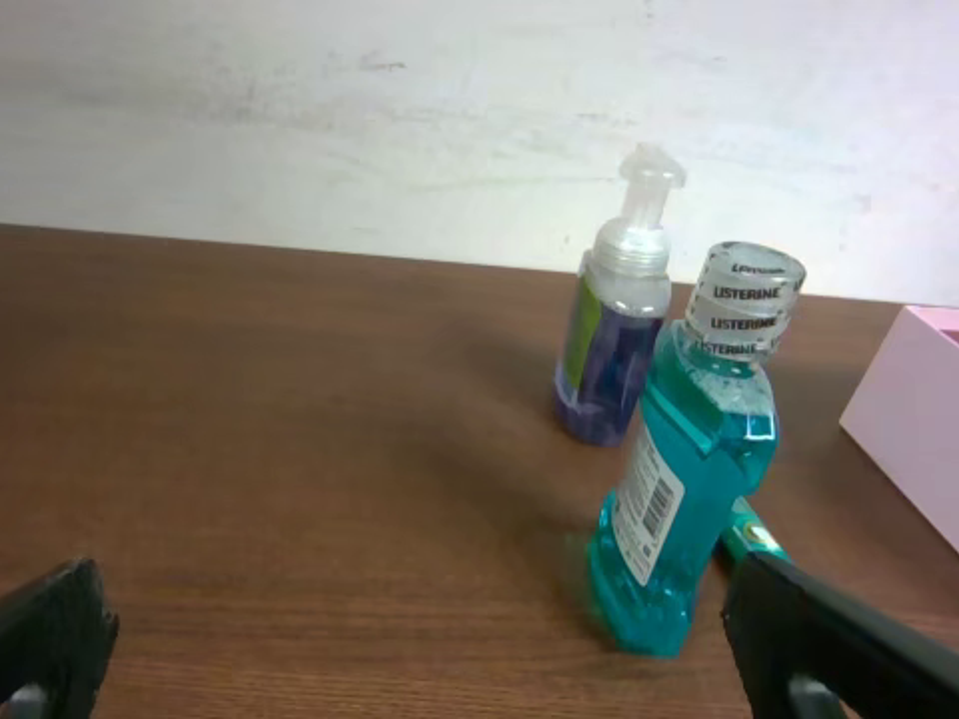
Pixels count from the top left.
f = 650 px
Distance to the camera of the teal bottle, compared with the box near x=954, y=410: closer.
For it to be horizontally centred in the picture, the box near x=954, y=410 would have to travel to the left.
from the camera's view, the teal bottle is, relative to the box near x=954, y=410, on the left.
